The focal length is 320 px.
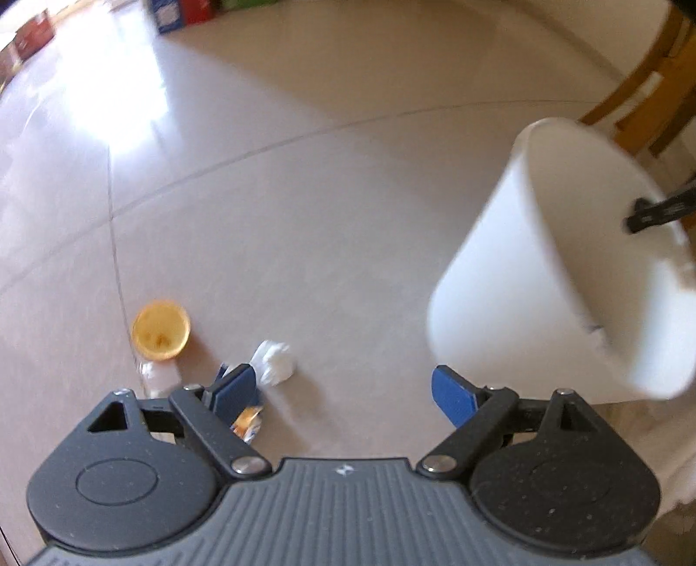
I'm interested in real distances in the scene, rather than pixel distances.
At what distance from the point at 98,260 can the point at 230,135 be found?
312mm

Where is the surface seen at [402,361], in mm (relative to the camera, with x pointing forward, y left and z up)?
(387, -72, -75)

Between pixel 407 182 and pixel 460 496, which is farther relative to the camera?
pixel 407 182

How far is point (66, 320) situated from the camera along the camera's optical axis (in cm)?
36.3

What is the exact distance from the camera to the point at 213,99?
21.65 inches

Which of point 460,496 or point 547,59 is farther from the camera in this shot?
point 547,59

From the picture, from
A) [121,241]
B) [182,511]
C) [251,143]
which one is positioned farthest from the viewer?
[251,143]

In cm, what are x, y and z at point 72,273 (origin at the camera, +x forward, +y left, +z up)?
(39.1, 43.7, 4.2)

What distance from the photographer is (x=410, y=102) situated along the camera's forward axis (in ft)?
1.894

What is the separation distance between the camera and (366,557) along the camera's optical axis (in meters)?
0.039

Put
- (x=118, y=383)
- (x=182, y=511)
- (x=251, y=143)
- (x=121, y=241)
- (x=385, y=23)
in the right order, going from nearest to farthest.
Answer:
(x=182, y=511) < (x=118, y=383) < (x=121, y=241) < (x=251, y=143) < (x=385, y=23)

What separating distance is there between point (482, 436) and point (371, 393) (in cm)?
30.8

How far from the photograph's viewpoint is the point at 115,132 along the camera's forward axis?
0.512m

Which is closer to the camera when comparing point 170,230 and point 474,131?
point 170,230

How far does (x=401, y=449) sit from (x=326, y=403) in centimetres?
10.5

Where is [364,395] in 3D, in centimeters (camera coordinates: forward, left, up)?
(37.0, -2.5, -11.2)

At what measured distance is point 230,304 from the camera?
0.397 m

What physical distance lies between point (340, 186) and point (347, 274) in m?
0.149

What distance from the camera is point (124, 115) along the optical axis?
0.535 m

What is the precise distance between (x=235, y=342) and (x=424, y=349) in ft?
0.761

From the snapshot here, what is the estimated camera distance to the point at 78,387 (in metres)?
0.331

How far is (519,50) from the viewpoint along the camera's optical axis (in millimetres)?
824

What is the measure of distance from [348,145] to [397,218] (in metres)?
0.167
